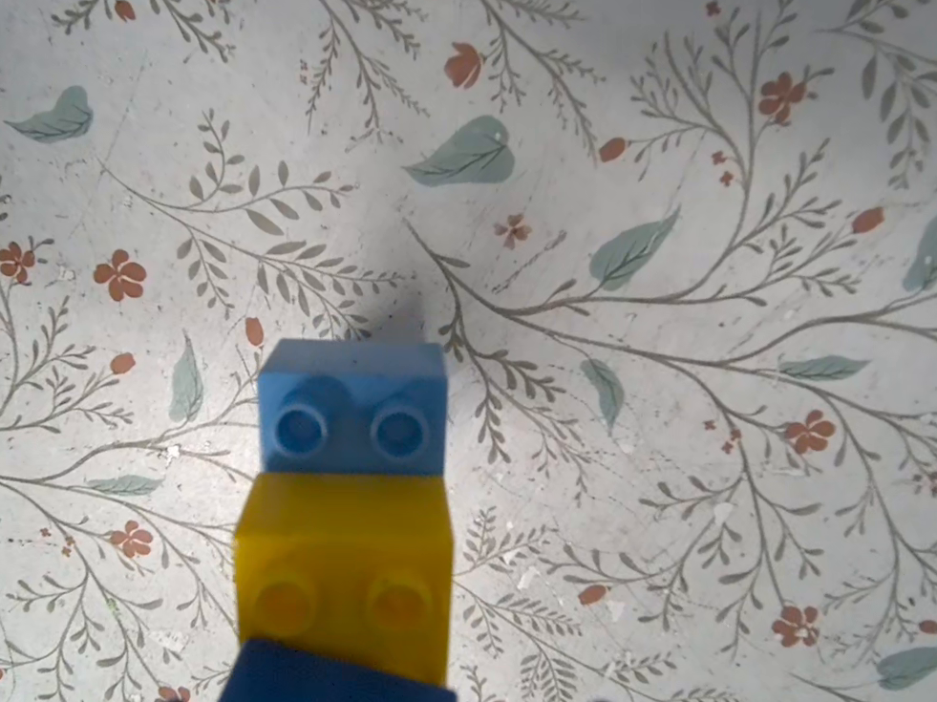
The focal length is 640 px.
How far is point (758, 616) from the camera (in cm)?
24.8
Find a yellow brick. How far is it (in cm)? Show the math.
Pixel: (338, 540)
Edge pixels: (236, 573), (450, 581)
Size in the image = √((450 - 236)² + (581 - 573)²) = 214 px
Actual size ≈ 3.0 cm
Depth = focal length × actual size / size in the image = 640 × 3.0 / 214 = 9.0 cm
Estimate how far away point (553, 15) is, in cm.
19.2
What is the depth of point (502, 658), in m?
0.26
